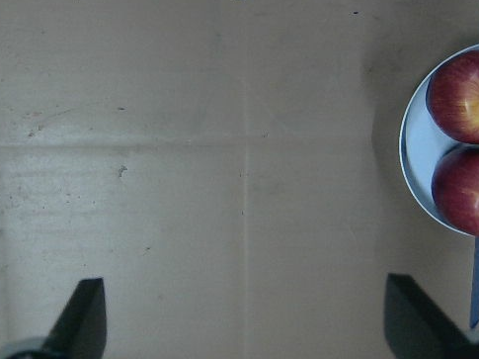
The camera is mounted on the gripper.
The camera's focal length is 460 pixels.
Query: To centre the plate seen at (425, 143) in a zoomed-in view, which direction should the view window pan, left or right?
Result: right
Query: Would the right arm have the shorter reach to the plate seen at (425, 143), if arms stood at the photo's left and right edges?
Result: yes
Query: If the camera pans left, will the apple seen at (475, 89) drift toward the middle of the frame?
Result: no
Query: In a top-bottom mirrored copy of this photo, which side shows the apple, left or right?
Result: right
